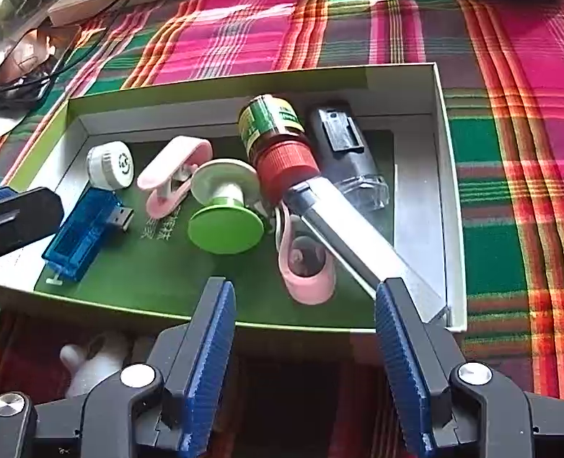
Q1. How far from the spot at (415, 181) is the spot at (521, 175) (cm)? Number only.
A1. 5.6

Q2. Between the spot at (104, 217) and the spot at (468, 34), how much farther out is the latter (cm)? Number only.
A2. 5.5

Q3. Work out whether the spot at (89, 239) or the spot at (543, 357) is the more distant one.
A3. spot at (89, 239)

Q4. At what distance from the camera does the spot at (415, 181) appear (cm)? Number only.
A4. 20.8

Q5. distance from the spot at (104, 217) to the spot at (543, 357) (cm)? Number only.
A5. 21.8

Q6. Distance from camera to the spot at (521, 175): does it exceed 50 cm?
A6. no

Q7. the depth at the spot at (147, 179) (cm)? Number only.
A7. 21.3

Q8. Distance from the spot at (147, 179) to the spot at (468, 34) (cm)? Number only.
A8. 24.3

